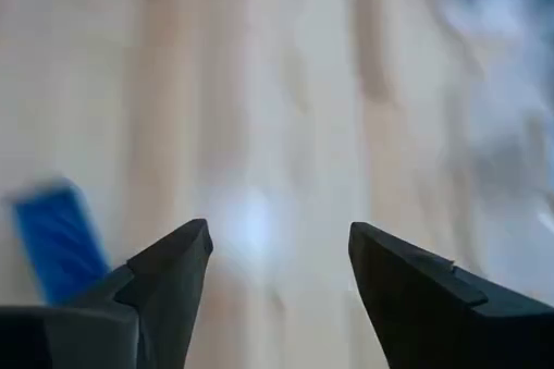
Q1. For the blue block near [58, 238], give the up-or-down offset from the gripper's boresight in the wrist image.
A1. 42 millimetres down

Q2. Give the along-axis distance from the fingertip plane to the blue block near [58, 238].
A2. 70 millimetres

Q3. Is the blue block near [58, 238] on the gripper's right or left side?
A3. Left

